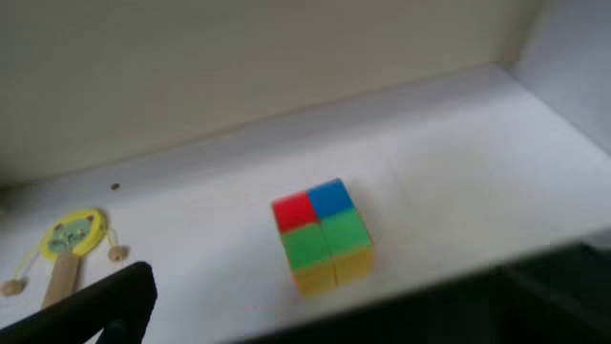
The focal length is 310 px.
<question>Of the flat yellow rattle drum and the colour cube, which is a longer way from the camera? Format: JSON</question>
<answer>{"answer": "flat yellow rattle drum"}</answer>
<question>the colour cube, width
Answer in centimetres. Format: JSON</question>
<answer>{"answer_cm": 5.1}</answer>
